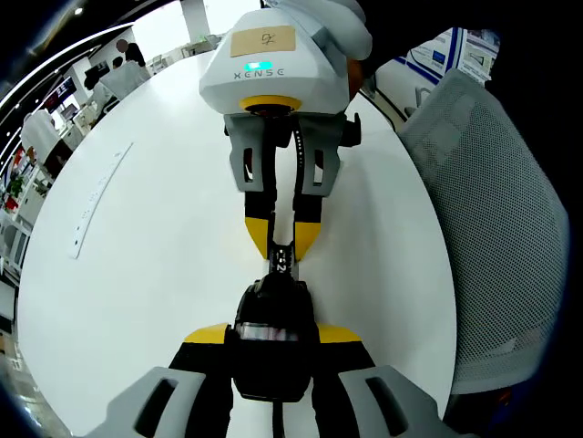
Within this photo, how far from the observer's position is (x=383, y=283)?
17.2cm

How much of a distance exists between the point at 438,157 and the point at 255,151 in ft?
0.913

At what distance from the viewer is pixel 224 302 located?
0.563 ft

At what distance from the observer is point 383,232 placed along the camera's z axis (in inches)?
7.76

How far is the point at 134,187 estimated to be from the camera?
10.05 inches

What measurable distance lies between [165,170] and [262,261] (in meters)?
0.227

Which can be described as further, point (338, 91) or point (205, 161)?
point (205, 161)

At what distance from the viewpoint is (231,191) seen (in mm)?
232

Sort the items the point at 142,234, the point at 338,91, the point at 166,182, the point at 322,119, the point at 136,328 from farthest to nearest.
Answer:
the point at 166,182, the point at 142,234, the point at 136,328, the point at 322,119, the point at 338,91

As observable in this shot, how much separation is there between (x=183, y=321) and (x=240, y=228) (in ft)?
0.385

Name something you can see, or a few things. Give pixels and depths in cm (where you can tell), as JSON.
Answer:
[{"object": "grey mesh chair", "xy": [492, 229]}, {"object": "black tape measure", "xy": [274, 350], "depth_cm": 7.8}]

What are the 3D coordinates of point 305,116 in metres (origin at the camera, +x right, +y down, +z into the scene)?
(0.017, -0.080, 0.116)

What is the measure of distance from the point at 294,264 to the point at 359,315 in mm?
81

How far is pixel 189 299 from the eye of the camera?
6.80 inches

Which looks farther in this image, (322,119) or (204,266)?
(204,266)

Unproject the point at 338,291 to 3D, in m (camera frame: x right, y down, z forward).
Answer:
(0.054, 0.056, 0.172)

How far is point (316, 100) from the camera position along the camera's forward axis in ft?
0.242

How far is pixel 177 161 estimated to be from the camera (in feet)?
0.891
